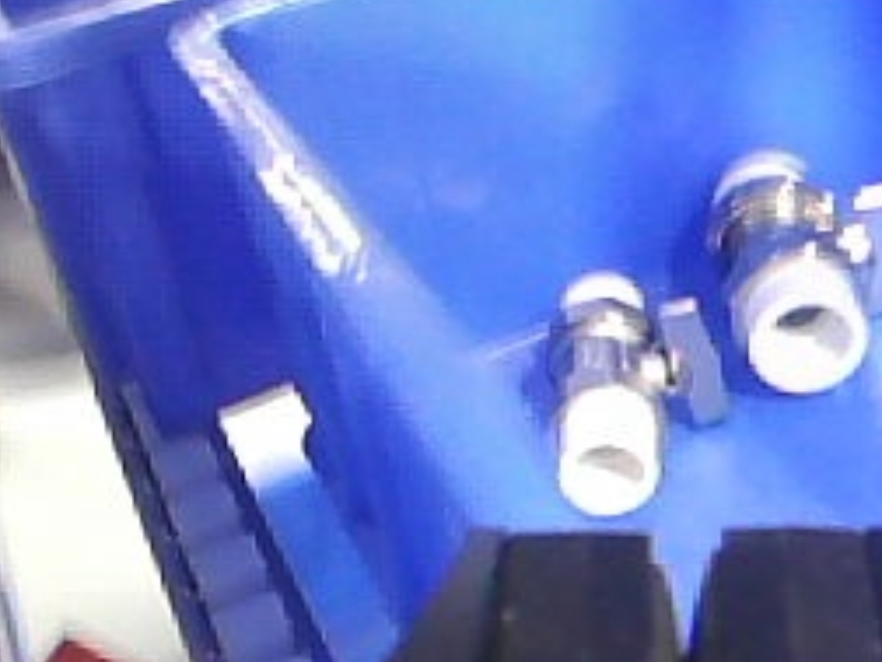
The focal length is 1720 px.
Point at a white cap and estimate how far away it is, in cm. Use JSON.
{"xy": [799, 313], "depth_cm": 56.8}
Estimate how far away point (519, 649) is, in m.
0.102
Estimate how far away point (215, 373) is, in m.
0.610
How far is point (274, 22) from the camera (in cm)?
54.8
